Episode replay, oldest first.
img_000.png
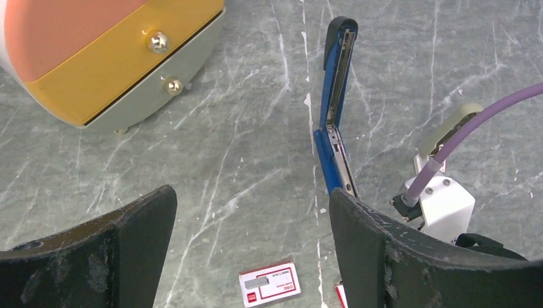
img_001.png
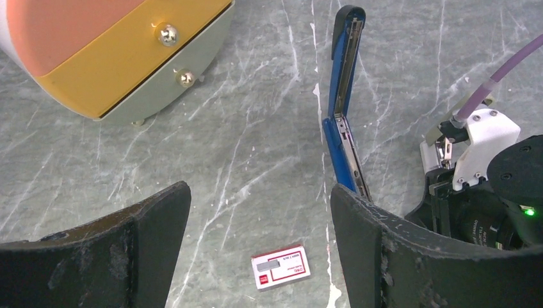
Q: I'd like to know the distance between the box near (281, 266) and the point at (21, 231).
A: 0.328 meters
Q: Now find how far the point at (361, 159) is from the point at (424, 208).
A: 0.111 meters
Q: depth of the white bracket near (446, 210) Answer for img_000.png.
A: 0.249 meters
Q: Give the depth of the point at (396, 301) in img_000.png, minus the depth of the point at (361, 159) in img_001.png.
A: -0.333 meters
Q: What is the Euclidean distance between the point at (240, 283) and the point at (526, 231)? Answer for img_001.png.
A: 0.289 meters
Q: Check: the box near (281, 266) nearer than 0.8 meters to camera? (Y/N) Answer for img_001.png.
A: Y
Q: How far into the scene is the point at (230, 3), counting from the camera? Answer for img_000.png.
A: 0.494 meters
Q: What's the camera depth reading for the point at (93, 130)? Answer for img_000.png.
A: 0.318 meters
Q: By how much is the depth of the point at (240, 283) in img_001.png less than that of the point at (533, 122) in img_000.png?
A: 0.158 meters
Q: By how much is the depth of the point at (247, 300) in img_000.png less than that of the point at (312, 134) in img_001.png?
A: 0.065 meters
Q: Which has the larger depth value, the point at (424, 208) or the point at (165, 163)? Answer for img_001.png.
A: The point at (165, 163)
